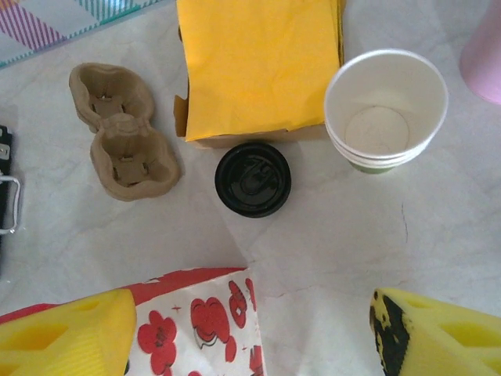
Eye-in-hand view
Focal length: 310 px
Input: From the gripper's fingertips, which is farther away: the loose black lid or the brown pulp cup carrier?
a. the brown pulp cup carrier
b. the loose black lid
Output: a
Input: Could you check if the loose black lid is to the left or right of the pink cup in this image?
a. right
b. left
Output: b
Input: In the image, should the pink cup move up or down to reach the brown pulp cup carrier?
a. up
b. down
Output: b
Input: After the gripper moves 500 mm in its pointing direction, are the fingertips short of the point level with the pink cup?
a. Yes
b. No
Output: b
